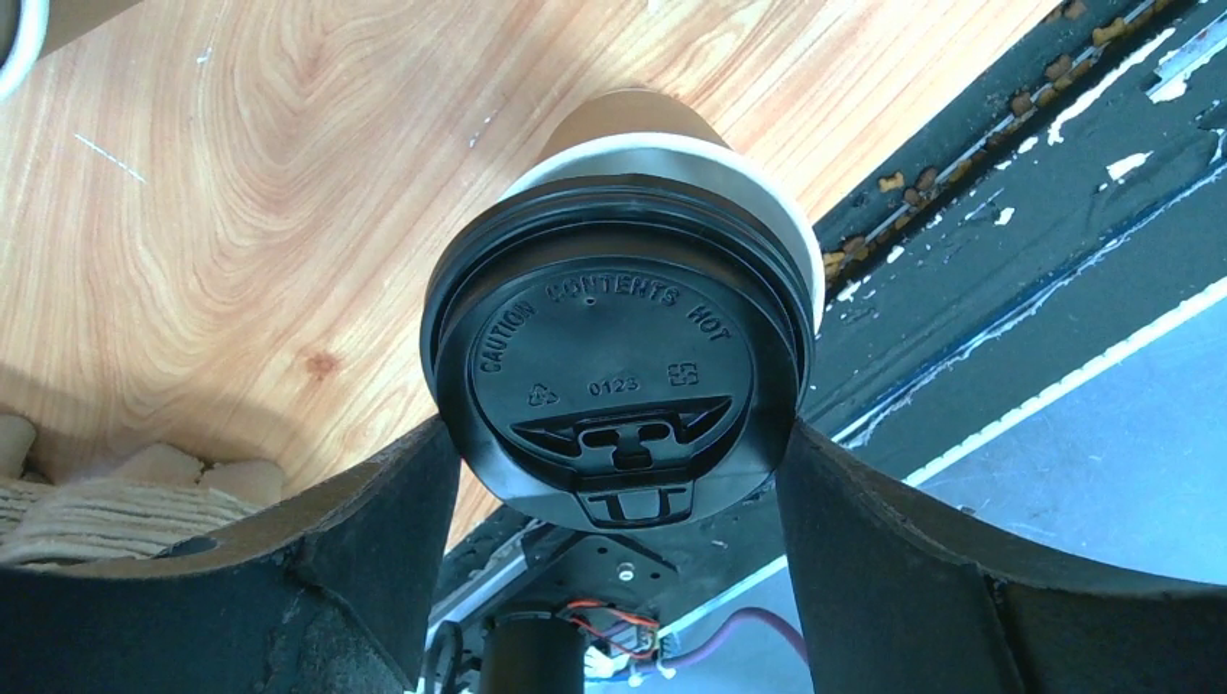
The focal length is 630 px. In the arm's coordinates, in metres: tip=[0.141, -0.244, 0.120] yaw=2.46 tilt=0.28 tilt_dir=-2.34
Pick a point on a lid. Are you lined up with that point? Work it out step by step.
Lid: at (624, 376)
Where the gripper would land: (618, 426)
Error right in the image ≈ 0.000 m
Error up in the image ≈ 0.023 m
Image right, in the arm's axes = (cos(yaw), sin(yaw)) = (cos(2.46), sin(2.46)) = (-0.777, 0.630)
Image up, in the arm's axes = (-sin(yaw), cos(yaw)) = (-0.630, -0.777)
Move = error right × image right + error up × image up = 0.000 × (-0.777, 0.630) + 0.023 × (-0.630, -0.777) = (-0.014, -0.018) m
New position = tip + move = (0.141, -0.244) + (-0.014, -0.018) = (0.127, -0.262) m
Length of the move = √((-0.014)² + (-0.018)²) = 0.023 m
Lined up (within 0.02 m)? 0.023 ≥ 0.02, so no
